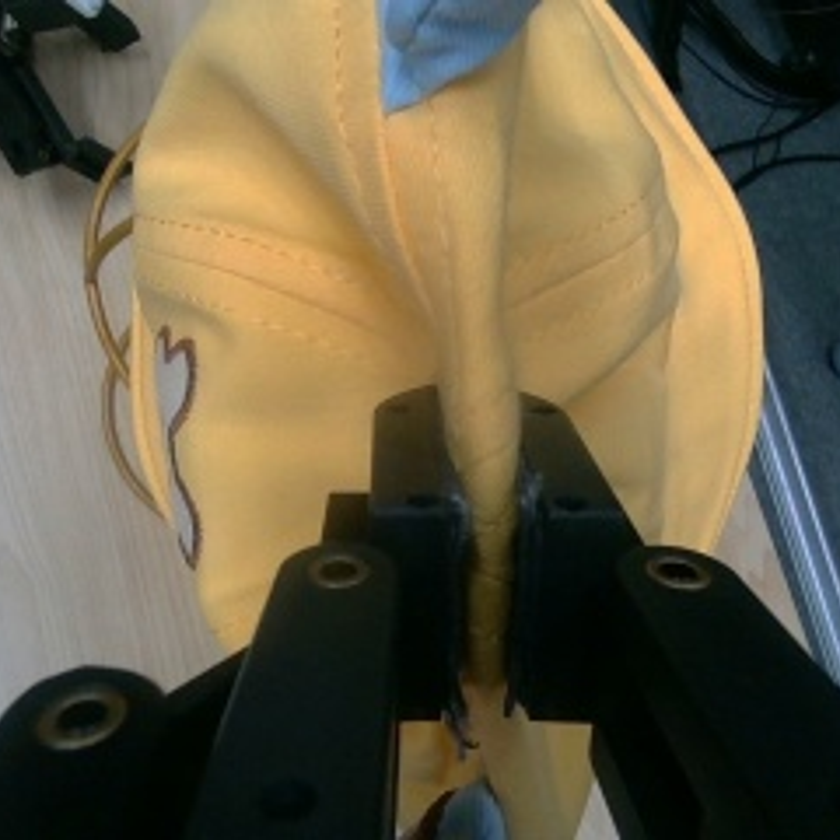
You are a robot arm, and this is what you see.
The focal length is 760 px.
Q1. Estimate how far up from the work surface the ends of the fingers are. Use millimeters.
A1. The tips are 331 mm up.

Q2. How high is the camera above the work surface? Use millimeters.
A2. The camera is at 434 mm.

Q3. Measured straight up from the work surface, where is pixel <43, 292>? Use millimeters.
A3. It's 0 mm up.

